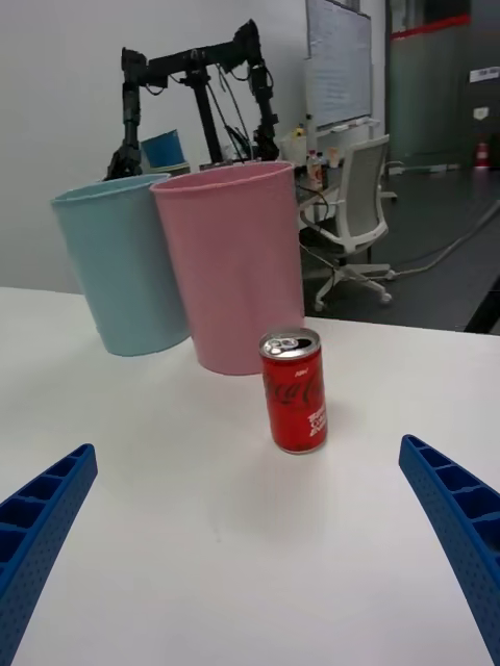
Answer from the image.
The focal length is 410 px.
[request] Jaw opening for the can?
[reply] Roughly 4.9cm
[request] longest dimension the can
[reply] Roughly 11.1cm
[request] Out of the pink bin and the can, which is closer in?
[reply] The can
